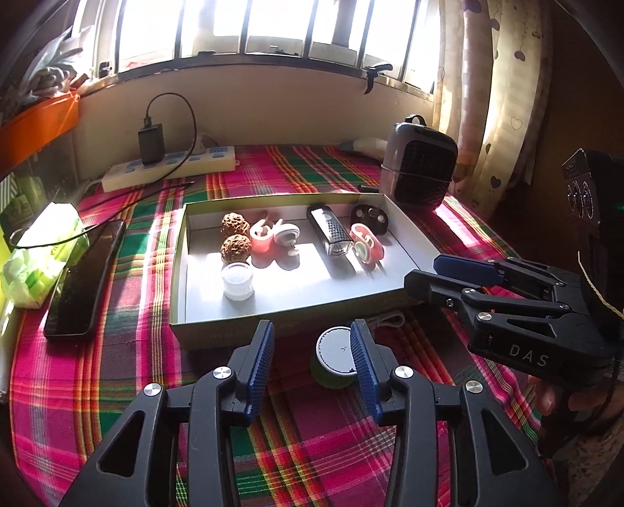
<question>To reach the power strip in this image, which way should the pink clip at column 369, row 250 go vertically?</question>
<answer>Up</answer>
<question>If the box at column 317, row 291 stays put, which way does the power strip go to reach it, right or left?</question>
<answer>Right</answer>
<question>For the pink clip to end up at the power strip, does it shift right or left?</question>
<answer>Left</answer>
